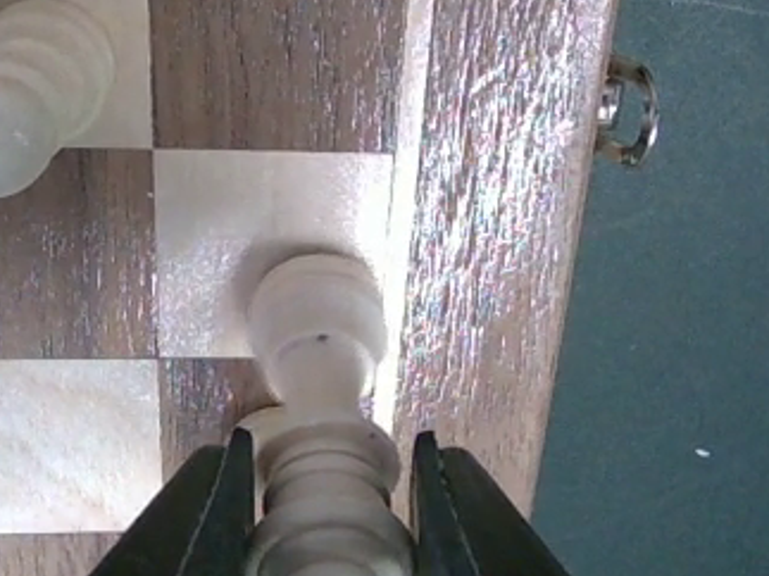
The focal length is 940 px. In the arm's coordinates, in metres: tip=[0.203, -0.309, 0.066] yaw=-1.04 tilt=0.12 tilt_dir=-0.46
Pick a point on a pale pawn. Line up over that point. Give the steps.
Pale pawn: at (36, 79)
Going straight down, the gripper lands at: (328, 428)
Offset right in the picture ≈ -0.027 m
Offset up in the picture ≈ 0.040 m
Picture right, in the arm's axes = (cos(yaw), sin(yaw)) = (cos(-1.04), sin(-1.04)) = (0.506, -0.862)
Picture up, in the arm's axes = (-sin(yaw), cos(yaw)) = (0.862, 0.506)
Move = offset right * picture right + offset up * picture up = -0.027 * (0.506, -0.862) + 0.040 * (0.862, 0.506) = (0.021, 0.044) m
Target = tip + move = (0.203, -0.309) + (0.021, 0.044) = (0.224, -0.265) m
Distance to move = sqrt(0.021^2 + 0.044^2) = 0.049 m
Lined up before moving (within 0.02 m)? 0.049 >= 0.02, so no
